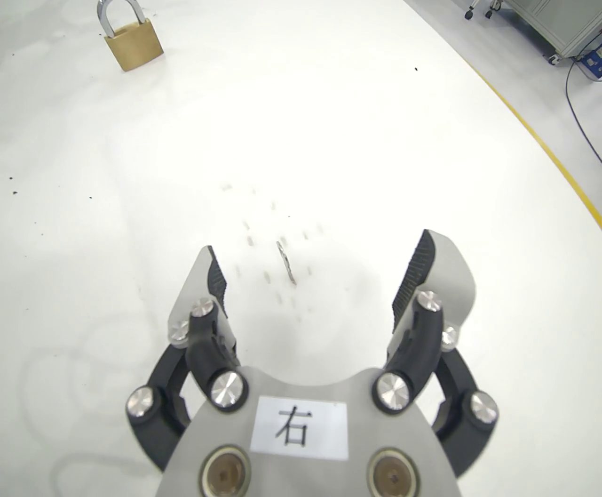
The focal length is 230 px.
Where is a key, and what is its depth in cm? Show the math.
Pixel: (287, 262)
Edges: (278, 241), (295, 285)
Apparent size = √((295 - 278)² + (285 - 241)²) = 47 px
Real size ≈ 3.6 cm
Depth = focal length × real size / apparent size = 230 × 3.6 / 47 = 17.6 cm
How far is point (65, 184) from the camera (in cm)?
17.5
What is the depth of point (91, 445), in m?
0.122
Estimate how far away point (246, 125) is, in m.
0.207
